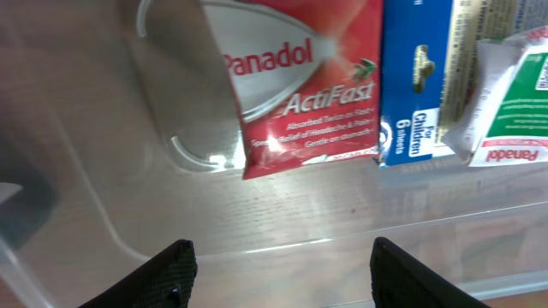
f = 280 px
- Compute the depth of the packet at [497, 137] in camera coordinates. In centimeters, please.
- 12.0 centimeters
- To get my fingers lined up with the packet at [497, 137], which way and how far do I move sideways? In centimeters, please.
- right 9.7 centimeters
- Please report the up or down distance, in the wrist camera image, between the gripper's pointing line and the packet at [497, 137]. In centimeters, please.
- up 2.6 centimeters
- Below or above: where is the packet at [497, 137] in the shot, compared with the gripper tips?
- above
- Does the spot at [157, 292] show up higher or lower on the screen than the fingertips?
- lower
